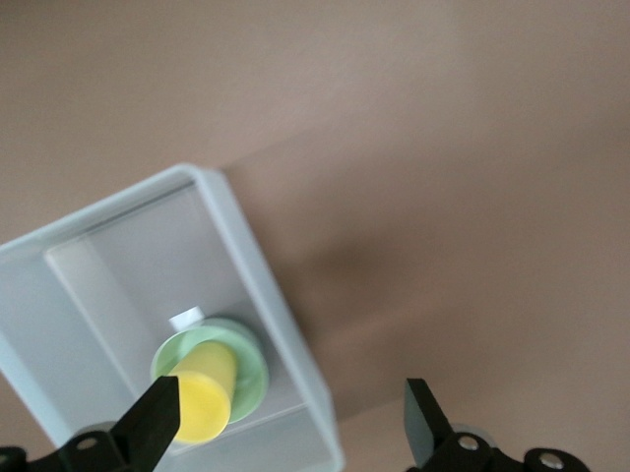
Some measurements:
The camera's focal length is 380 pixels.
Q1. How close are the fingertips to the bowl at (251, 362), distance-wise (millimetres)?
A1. 253 millimetres in a straight line.

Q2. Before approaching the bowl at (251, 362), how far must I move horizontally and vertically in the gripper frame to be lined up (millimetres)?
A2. The gripper should go 60 millimetres left and 87 millimetres down.

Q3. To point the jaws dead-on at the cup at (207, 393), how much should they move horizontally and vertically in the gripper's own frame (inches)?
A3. Aligning the claw with the cup at (207, 393) in the gripper's frame takes 3.1 inches left and 2.9 inches down.

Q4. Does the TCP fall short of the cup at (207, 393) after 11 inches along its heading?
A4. no

